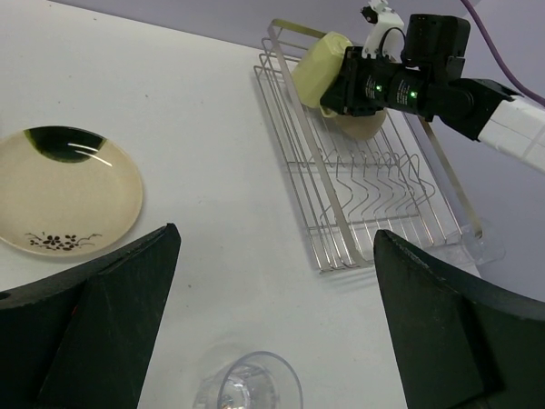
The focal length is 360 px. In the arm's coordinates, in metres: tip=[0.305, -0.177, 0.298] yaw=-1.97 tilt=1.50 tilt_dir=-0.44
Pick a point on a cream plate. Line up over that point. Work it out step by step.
Cream plate: pixel (71, 188)
Going straight down, the gripper lands at: (132, 348)
Gap right in the picture ~ -0.104 m
Gap up in the picture ~ 0.149 m
Picture right, in the arm's axes = (cos(yaw), sin(yaw)) = (cos(-1.97), sin(-1.97)) = (-0.389, -0.921)
Picture up, in the arm's axes = (-sin(yaw), cos(yaw)) = (0.921, -0.389)
Move = gap right * picture right + gap up * picture up = -0.104 * (-0.389, -0.921) + 0.149 * (0.921, -0.389) = (0.178, 0.038) m
New position = tip + move = (0.305, -0.177) + (0.178, 0.038) = (0.483, -0.139) m
Distance to move = sqrt(0.178**2 + 0.038**2) = 0.182 m
Already lined up (within 0.02 m)? 0.182 >= 0.02, so no
